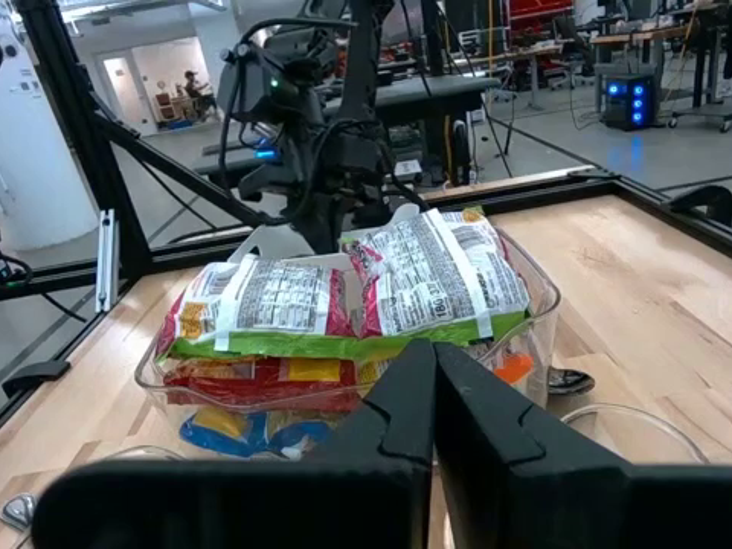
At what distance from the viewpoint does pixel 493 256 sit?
30.0cm

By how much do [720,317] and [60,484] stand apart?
1.629 ft

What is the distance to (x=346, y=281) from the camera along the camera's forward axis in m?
0.34

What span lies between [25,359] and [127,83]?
124.67 inches

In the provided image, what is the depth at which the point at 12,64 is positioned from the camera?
346.5 centimetres

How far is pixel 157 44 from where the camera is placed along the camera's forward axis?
15.399 ft

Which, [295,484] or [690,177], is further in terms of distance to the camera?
[690,177]

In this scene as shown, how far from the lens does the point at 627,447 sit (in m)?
0.31

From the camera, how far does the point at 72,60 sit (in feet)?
2.14

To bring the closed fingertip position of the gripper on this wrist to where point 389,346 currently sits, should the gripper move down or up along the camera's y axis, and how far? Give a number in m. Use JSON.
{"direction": "down", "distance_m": 0.022}

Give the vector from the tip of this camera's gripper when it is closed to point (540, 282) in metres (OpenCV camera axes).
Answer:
(0.089, -0.014, 0.185)

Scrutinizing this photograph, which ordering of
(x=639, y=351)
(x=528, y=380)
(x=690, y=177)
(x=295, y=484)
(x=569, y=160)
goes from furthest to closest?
(x=569, y=160) > (x=690, y=177) > (x=639, y=351) > (x=528, y=380) > (x=295, y=484)

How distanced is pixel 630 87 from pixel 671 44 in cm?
84.3

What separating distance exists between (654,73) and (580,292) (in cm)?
490.4

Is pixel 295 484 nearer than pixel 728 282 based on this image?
Yes

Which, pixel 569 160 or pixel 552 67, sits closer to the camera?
pixel 569 160

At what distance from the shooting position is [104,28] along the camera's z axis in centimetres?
461.0

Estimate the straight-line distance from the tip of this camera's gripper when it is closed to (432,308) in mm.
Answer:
175

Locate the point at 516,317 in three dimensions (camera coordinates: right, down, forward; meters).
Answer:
(0.086, 0.025, 0.278)

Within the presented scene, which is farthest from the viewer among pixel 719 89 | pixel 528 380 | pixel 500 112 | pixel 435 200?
pixel 500 112

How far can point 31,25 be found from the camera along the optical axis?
2.054 ft

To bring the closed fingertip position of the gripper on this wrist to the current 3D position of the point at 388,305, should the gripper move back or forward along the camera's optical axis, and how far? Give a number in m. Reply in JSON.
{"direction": "forward", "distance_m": 0.184}

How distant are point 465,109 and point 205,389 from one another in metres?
1.07

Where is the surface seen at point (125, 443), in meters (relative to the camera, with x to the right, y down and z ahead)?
(-0.193, 0.136, 0.405)

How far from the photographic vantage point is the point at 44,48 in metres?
0.64

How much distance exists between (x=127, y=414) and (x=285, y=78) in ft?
1.16

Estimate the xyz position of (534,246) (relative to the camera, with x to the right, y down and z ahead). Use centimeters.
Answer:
(21.1, -3.5, 61.0)
